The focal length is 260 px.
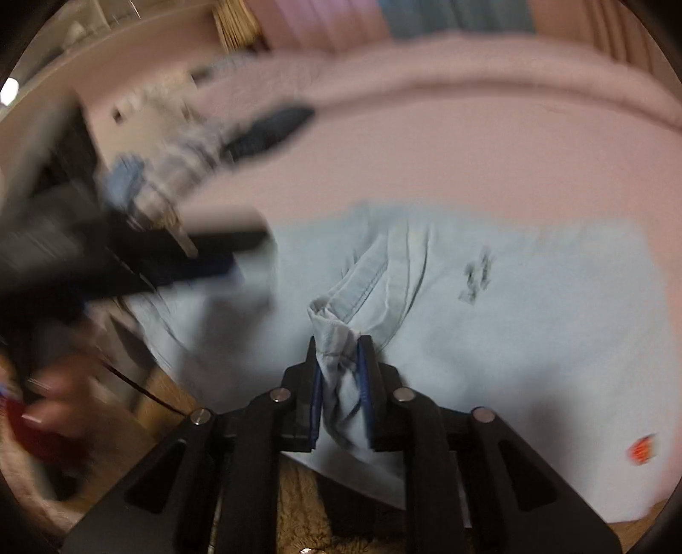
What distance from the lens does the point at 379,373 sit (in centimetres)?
10.8

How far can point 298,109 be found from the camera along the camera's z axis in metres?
0.597

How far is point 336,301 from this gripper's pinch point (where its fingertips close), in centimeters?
4.9

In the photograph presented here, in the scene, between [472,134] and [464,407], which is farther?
[472,134]

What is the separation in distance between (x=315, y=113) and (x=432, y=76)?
346 millimetres

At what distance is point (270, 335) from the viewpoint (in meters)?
0.200

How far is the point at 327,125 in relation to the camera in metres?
0.545

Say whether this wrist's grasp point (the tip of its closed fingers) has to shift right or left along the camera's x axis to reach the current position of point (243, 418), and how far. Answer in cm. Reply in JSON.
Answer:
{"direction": "left", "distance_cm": 3.5}

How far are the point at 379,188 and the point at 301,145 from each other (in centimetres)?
31.7

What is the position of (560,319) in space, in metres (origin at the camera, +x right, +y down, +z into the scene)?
(0.135, 0.027, 0.118)

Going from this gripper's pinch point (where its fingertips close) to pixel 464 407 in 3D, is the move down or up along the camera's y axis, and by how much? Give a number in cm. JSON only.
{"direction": "down", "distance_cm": 3.5}

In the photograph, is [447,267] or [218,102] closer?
[447,267]

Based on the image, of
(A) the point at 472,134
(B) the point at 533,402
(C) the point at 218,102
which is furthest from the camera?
(C) the point at 218,102

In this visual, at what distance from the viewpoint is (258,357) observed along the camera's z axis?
191 mm

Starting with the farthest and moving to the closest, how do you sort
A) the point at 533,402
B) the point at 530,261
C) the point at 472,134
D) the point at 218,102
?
the point at 218,102 → the point at 472,134 → the point at 530,261 → the point at 533,402

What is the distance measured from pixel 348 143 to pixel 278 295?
31.6 cm

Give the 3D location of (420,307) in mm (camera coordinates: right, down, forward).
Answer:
(51, 20, 165)

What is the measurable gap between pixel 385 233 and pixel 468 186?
0.391 ft

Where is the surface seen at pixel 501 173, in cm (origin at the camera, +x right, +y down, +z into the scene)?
(17.6, -11.5, 23.5)

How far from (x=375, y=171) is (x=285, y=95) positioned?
806 millimetres

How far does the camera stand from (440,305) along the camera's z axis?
16.0 cm

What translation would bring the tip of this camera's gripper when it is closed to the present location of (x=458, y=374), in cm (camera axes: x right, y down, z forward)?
(6.5, 1.9, 0.1)

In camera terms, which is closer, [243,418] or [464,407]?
[243,418]

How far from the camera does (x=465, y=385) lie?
0.410 ft

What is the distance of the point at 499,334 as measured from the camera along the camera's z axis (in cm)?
13.3

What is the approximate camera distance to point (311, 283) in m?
0.216

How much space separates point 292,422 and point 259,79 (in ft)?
3.854
